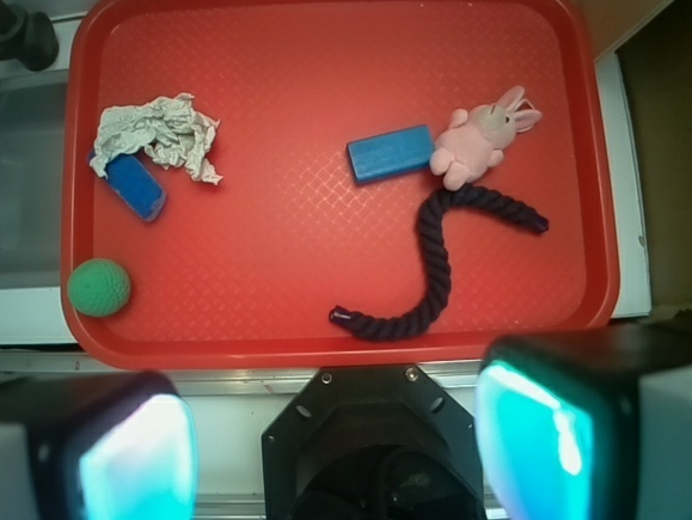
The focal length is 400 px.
Taking depth into account, what's the distance between the spot at column 126, row 169 and the green ball seen at column 98, row 287? A rough figure will do.
About 96 mm, straight-line.
What's the distance to the spot at column 319, row 337 from the camera position? A rough figure will do.
Roughly 313 mm from the viewpoint.
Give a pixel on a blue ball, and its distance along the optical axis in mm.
I don't see any blue ball in this image.
How far away from the viewer does the spot at column 124, row 194 sit? A rough figure will do.
Approximately 304 mm.
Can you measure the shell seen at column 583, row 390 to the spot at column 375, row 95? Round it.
There isn't a shell in this view.
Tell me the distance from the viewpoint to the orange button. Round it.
I don't see any orange button in this image.
I want to know how far the red tray seen at column 334, row 335 is from the camera. A rough figure will do.
The camera is 314 mm from the red tray seen at column 334, row 335.
